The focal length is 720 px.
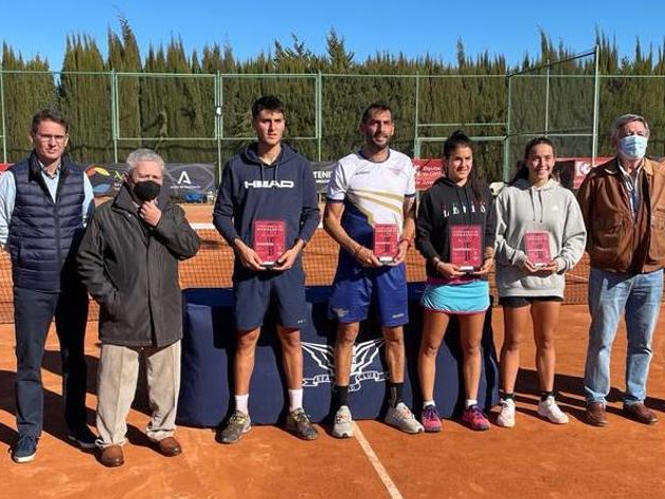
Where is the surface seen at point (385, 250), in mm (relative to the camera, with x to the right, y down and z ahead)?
(321, 6, 4372)

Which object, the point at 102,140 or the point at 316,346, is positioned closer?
the point at 316,346

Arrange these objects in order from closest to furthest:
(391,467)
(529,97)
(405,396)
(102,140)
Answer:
(391,467), (405,396), (529,97), (102,140)

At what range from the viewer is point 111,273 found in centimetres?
415

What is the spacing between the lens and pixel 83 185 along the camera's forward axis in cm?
442

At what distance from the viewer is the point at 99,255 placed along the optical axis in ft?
13.4

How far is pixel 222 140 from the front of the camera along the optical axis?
24.1m

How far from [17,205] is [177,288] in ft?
3.31

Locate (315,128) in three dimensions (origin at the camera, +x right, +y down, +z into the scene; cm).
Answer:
(-58, -422, 2513)

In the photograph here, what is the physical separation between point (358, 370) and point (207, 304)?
3.66 ft

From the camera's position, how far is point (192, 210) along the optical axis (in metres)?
20.3

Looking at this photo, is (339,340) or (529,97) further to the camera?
(529,97)

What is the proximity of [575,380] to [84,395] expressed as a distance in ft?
12.2

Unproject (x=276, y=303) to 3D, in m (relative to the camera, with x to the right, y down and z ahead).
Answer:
(-0.34, 0.33, 4.47)

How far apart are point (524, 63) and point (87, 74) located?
15.5m

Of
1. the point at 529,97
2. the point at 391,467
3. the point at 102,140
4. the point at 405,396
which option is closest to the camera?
the point at 391,467

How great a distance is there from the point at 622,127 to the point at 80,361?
12.2 feet

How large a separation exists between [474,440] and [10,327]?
5255 mm

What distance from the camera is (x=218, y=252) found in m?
13.6

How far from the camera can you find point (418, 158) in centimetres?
2293

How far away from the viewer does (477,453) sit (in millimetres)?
4343

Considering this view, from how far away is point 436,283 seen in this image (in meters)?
4.56

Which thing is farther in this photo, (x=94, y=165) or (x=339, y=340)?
(x=94, y=165)
